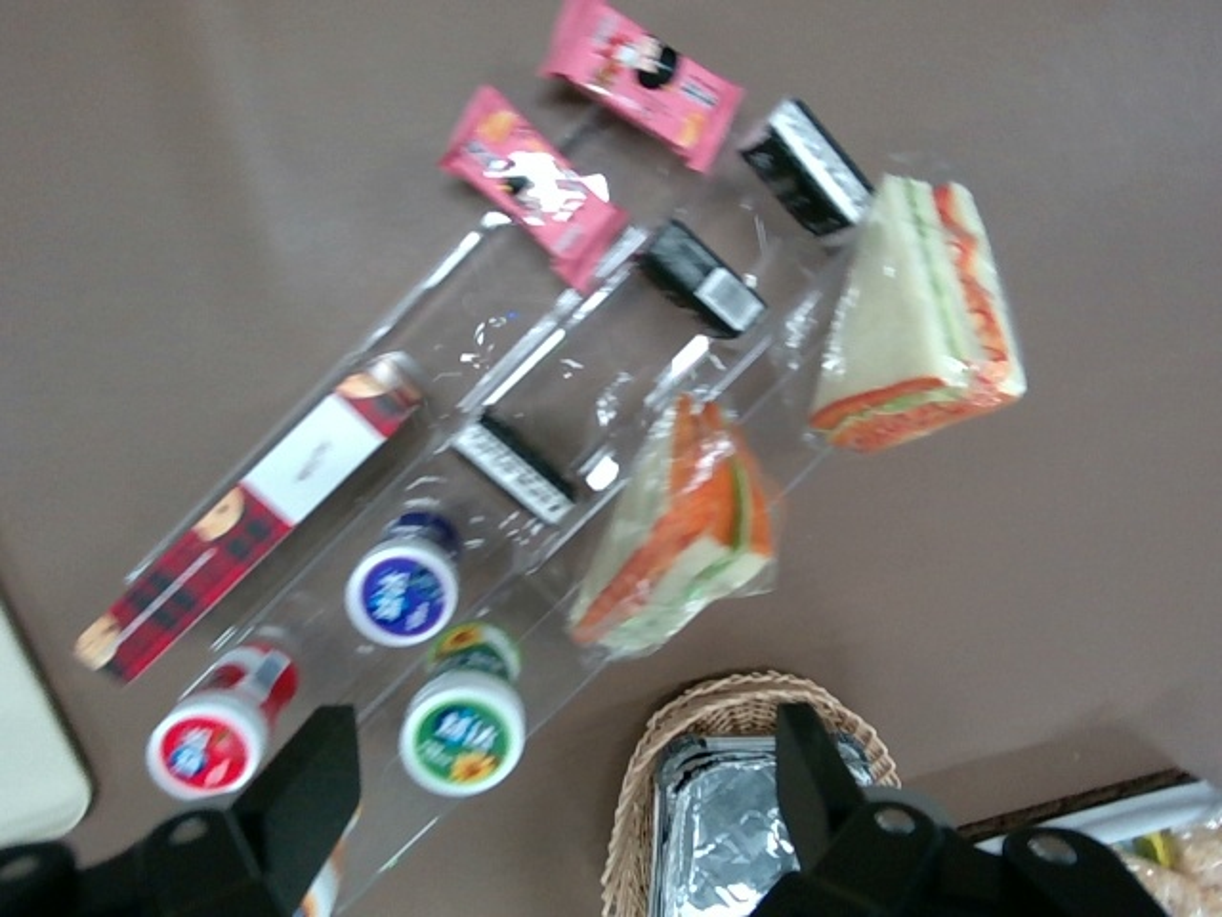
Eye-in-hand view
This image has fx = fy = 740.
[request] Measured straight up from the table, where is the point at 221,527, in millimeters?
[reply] Around 112 millimetres
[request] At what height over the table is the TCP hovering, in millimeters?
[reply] Around 404 millimetres
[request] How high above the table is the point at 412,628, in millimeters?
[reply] Around 169 millimetres
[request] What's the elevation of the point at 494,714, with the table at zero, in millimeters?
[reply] Around 231 millimetres
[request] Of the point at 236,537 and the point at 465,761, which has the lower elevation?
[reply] The point at 236,537
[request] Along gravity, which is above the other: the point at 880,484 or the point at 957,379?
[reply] The point at 957,379
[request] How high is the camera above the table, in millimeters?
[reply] Around 548 millimetres
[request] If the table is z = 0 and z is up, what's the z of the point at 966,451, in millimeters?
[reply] Around 0 millimetres
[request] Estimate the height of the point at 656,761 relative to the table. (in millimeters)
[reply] Around 46 millimetres
